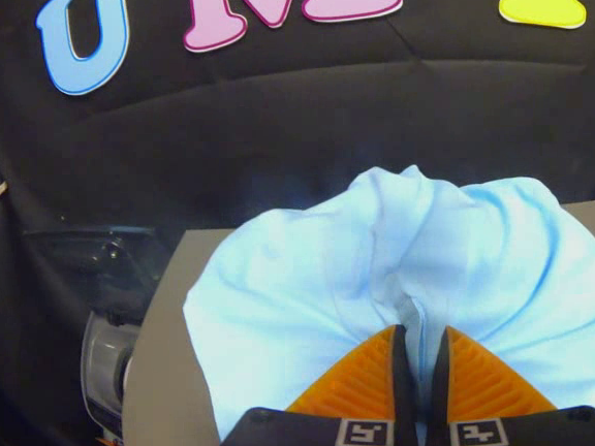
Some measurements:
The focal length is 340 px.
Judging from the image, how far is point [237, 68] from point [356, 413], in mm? 541mm
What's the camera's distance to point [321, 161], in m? 0.592m
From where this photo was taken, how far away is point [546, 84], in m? 0.388m
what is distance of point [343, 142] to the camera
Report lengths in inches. 21.9in
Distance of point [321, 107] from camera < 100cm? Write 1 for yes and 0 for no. 1
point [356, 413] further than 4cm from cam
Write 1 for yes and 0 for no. 1
